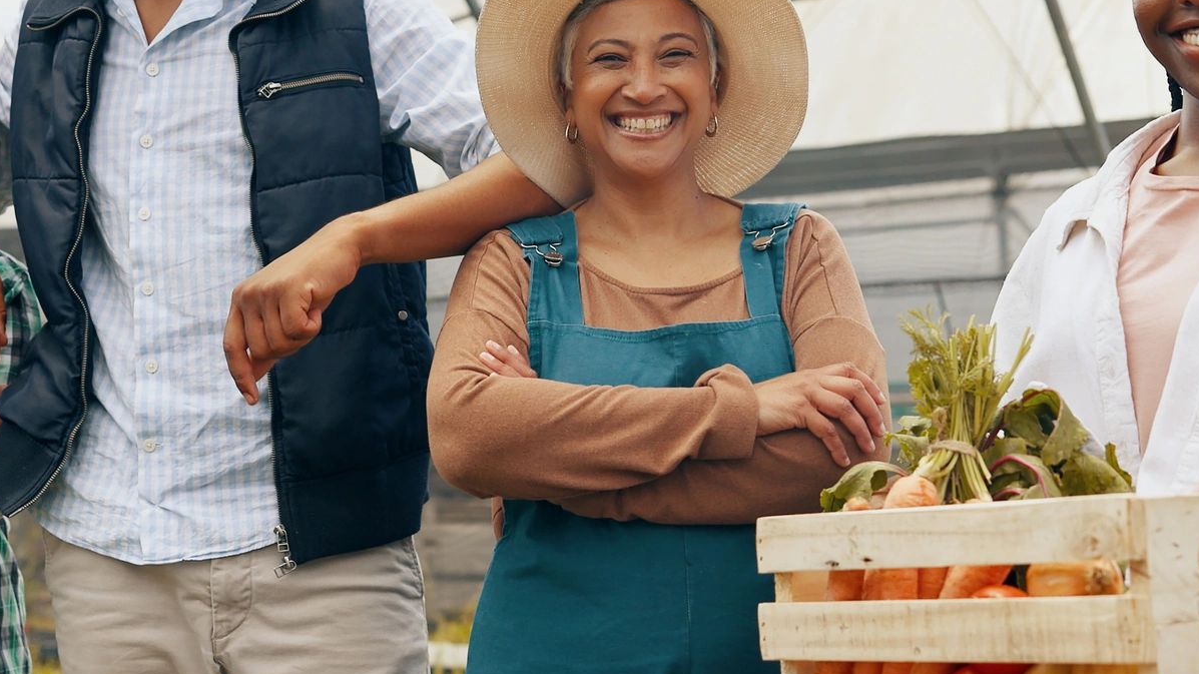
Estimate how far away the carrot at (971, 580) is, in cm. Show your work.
Endpoints: (939, 597), (1012, 567)
True span ≈ 6.9 cm
Span in the image = sqrt((1012 - 939)^2 + (597 - 567)^2) = 79 px
Focal length ≈ 1860 px
Distance = focal length * true span / span in the image = 1860 * 6.9 / 79 = 162.5 cm
